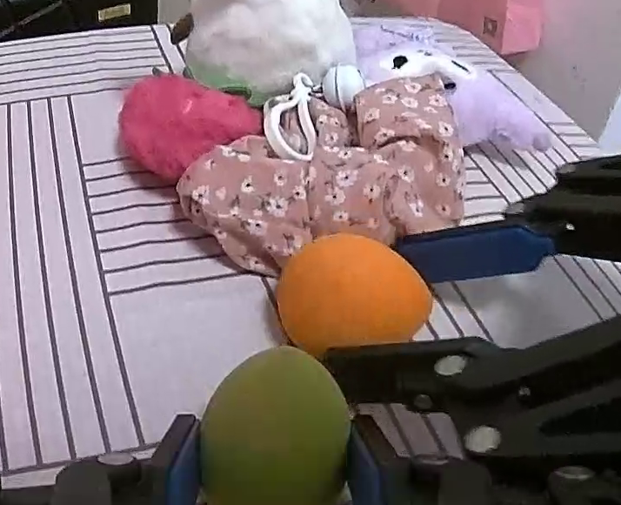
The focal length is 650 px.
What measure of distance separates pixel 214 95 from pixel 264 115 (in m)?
0.021

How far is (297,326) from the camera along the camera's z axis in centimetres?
19.6

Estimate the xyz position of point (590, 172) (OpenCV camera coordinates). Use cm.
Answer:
(9.4, -2.7, 20.2)

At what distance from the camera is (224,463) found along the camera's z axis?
0.431 ft

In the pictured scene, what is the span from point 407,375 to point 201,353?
72 mm

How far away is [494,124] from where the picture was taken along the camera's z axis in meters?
0.297

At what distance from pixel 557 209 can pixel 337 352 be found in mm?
82

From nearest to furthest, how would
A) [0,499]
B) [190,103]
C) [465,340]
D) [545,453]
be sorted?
[0,499] → [545,453] → [465,340] → [190,103]

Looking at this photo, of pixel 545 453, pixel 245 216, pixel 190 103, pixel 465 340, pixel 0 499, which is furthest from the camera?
pixel 190 103

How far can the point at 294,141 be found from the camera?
0.234m

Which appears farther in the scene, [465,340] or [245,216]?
[245,216]

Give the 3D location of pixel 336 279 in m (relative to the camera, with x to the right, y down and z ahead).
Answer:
(0.008, 0.008, 0.190)

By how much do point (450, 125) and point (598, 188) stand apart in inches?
2.47

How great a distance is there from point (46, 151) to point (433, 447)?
0.200 metres

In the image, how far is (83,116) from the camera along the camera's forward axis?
11.37 inches

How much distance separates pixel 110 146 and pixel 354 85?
0.109 m

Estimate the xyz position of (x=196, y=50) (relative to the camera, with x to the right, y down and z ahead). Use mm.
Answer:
(-46, -85, 259)

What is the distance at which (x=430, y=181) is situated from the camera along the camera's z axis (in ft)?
0.757

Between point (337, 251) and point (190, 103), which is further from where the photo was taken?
point (190, 103)

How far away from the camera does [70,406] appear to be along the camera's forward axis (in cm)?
18.0

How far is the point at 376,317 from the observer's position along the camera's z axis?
18.9cm

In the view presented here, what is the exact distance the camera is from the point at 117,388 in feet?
0.615
